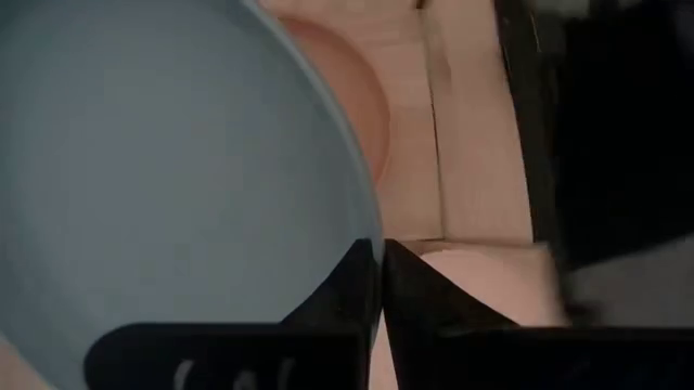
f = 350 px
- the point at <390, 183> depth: 31 cm
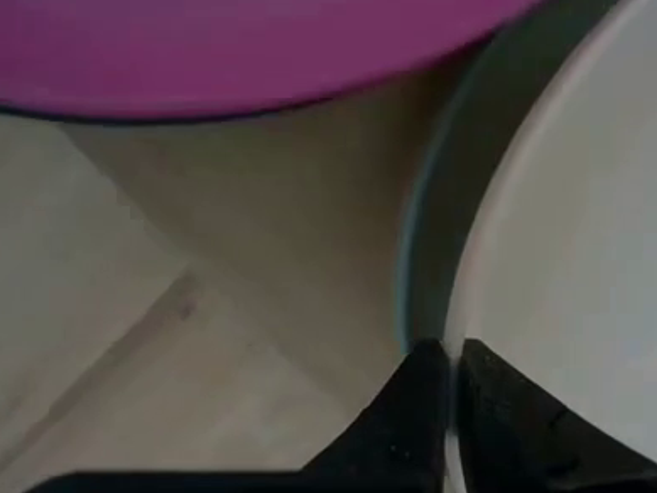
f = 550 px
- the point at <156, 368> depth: 19 cm
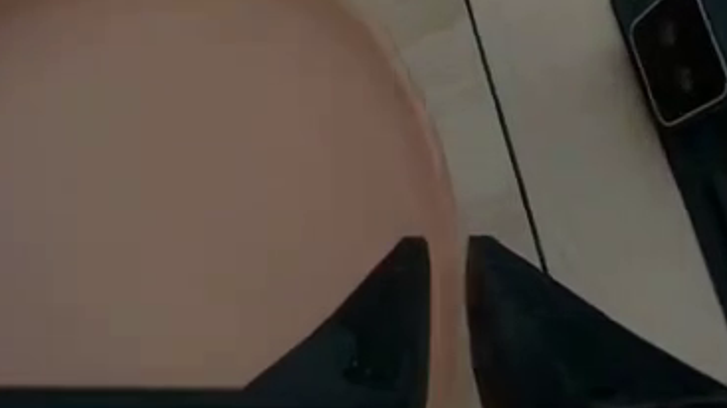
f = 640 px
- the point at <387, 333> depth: 7 cm
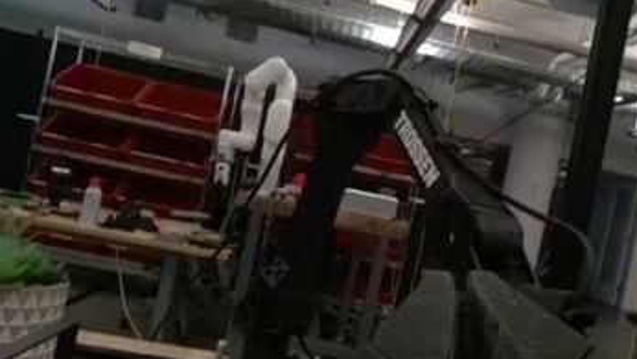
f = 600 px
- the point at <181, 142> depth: 372 cm
